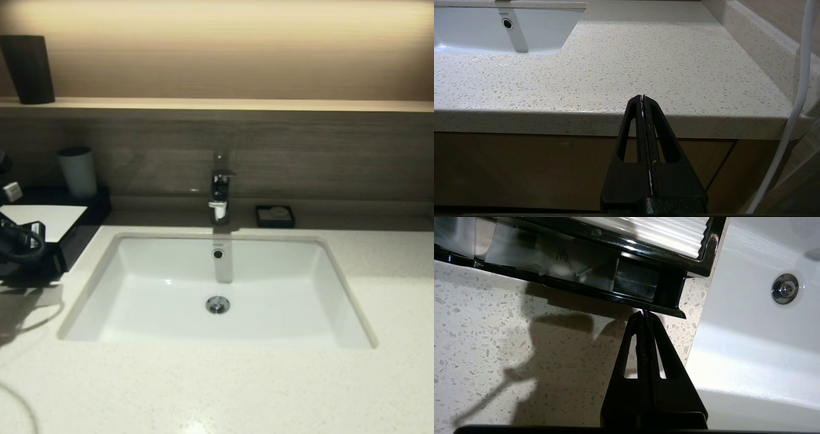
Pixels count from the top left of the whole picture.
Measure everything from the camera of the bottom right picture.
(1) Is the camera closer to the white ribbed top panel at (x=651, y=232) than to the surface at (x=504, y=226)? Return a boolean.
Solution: True
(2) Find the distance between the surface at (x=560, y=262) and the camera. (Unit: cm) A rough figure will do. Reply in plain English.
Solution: Measured from the camera, the surface at (x=560, y=262) is 14 cm away.
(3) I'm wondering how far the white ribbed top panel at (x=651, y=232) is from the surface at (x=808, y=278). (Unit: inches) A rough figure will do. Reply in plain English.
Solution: The 3D distance between the surface at (x=808, y=278) and the white ribbed top panel at (x=651, y=232) comes to 16 in.
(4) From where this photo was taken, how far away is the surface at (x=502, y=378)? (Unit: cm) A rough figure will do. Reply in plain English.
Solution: From the lens, the surface at (x=502, y=378) is about 17 cm away.
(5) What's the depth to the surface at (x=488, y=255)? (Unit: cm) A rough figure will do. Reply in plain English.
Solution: The depth of the surface at (x=488, y=255) is 13 cm.
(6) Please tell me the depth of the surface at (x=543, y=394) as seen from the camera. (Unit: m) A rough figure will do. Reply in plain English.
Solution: The surface at (x=543, y=394) appears at a camera distance of 0.17 m.
